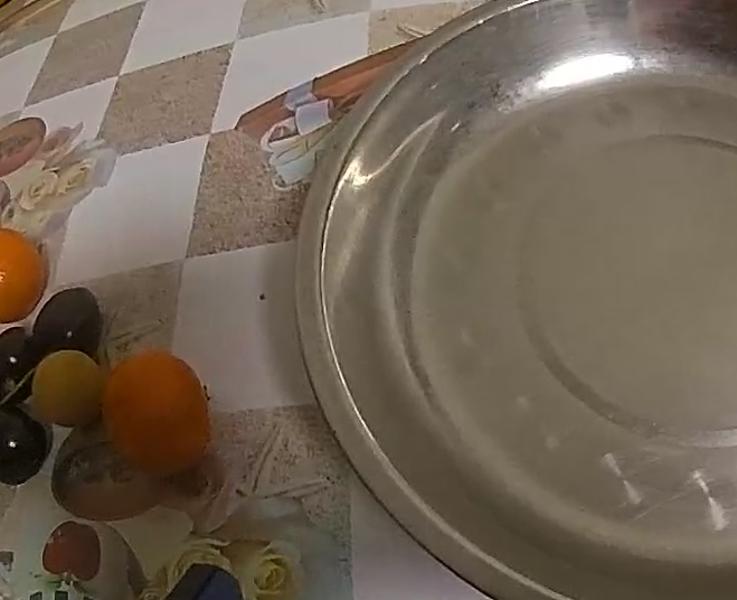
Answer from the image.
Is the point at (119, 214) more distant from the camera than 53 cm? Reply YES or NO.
NO
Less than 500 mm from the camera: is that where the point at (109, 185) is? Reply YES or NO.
YES
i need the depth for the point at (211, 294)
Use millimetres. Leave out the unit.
237
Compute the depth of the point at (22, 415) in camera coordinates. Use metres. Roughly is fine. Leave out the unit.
0.22
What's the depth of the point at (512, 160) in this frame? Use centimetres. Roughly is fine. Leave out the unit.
23
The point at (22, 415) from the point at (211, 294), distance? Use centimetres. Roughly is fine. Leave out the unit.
8
